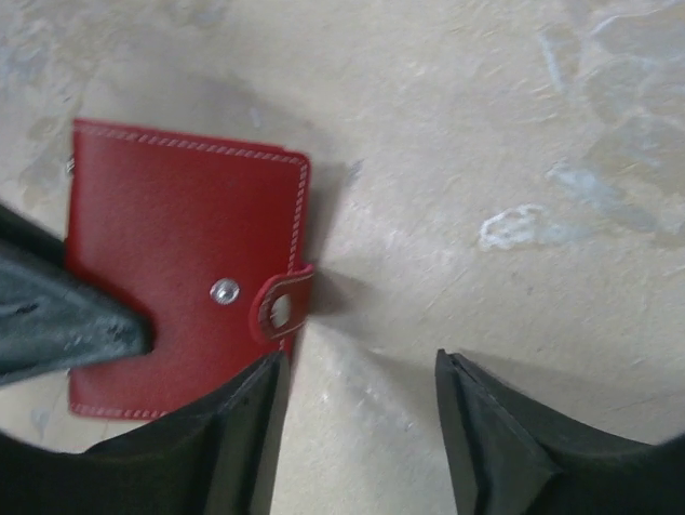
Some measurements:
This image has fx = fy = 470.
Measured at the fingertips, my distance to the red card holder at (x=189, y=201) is 74 millimeters.
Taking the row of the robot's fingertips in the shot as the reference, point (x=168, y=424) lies below it.
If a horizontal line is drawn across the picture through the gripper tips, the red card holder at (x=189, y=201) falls above it.
